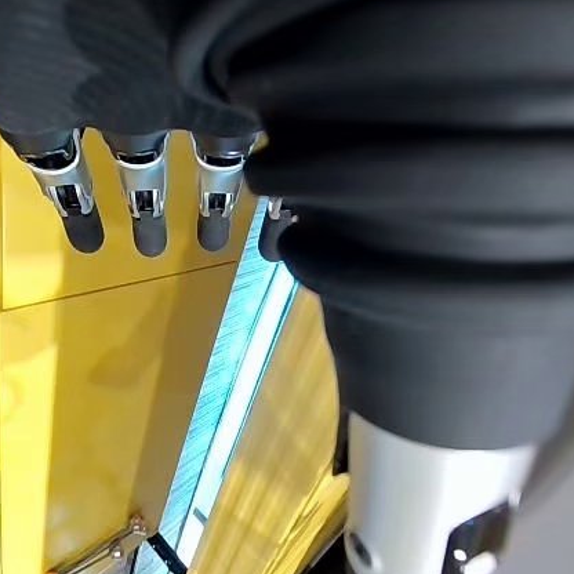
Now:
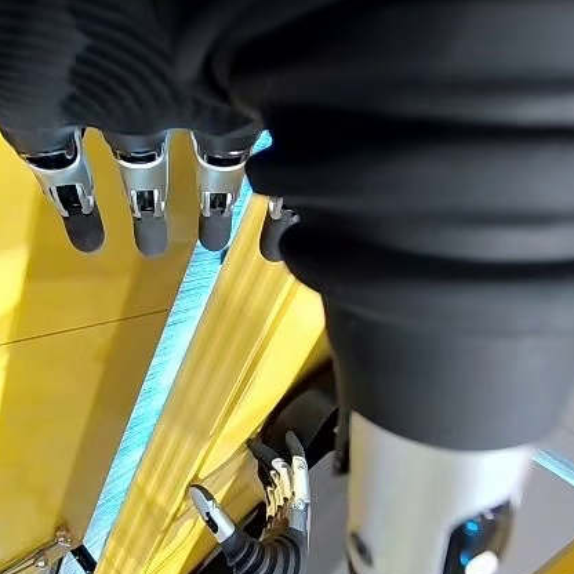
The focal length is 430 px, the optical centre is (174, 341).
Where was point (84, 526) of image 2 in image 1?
[159, 512]
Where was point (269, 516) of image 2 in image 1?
hidden
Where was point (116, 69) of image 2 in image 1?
on the gripper
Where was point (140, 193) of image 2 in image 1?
on the gripper
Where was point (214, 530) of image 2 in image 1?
hidden
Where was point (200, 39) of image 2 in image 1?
on the gripper
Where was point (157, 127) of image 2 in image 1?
on the gripper
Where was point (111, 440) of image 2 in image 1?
[182, 418]
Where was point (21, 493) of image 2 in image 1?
[89, 478]
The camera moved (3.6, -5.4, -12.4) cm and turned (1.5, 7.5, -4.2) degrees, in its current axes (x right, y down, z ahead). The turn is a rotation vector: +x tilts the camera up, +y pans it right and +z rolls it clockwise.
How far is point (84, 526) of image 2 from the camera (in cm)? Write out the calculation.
Match in image 1: (159, 512)
Lens distortion: small
Corrected for the turn = (159, 512) rotated by (-1.5, -7.5, 4.2) degrees = (88, 524)
Parallax in x = 88 − 84 = 4 px, too small to triangulate
Estimated depth ≈ 124.3 cm
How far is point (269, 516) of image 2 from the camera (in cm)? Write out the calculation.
Match in image 1: hidden, so can't triangulate
Estimated depth ≈ 36.2 cm
